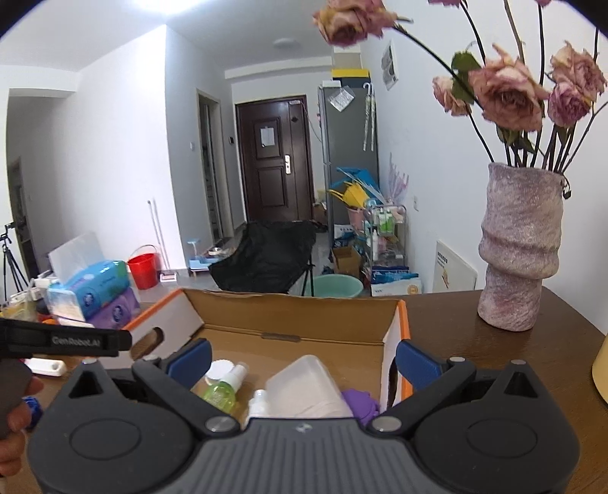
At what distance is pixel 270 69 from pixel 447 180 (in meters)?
3.836

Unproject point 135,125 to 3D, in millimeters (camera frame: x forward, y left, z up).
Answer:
(2159, 1703, 1481)

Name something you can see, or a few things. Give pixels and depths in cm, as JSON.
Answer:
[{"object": "green spray bottle", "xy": [224, 388], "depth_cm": 27.6}, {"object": "translucent plastic container", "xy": [308, 388], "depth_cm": 23.4}, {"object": "pink vase", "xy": [519, 247], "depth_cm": 29.7}]

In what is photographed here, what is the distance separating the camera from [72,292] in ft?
1.040

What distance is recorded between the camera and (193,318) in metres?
0.419

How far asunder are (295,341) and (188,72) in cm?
346.8

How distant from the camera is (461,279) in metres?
1.044

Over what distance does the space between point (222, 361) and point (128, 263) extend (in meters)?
2.803

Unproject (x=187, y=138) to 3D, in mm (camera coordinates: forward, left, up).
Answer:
(2680, 1311, 1498)

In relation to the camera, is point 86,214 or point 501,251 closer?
point 501,251

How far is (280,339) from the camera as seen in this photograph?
0.396 meters

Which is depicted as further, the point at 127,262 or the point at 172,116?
the point at 127,262

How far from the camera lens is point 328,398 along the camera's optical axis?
0.710 ft

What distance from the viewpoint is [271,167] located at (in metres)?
4.424

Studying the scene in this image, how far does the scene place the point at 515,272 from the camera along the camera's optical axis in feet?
1.009

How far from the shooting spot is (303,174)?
4.443 metres

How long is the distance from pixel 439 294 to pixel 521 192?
10.09 inches
